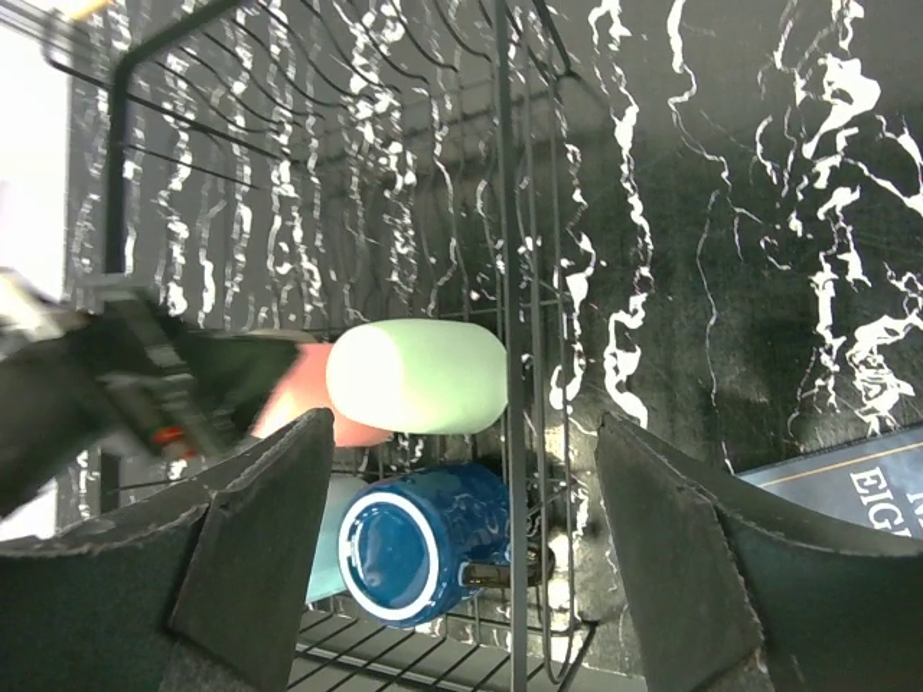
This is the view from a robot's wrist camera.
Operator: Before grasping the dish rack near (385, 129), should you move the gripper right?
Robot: No.
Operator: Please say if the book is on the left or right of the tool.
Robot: right
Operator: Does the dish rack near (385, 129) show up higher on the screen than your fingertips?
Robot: Yes.
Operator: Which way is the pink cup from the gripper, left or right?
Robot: Left for the pink cup.
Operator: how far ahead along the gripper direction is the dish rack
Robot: About 37.0 centimeters, forward only.
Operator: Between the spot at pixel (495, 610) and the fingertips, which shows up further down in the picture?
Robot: The spot at pixel (495, 610) is further down in the picture.
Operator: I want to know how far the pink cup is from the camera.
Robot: That's 34.6 centimeters.
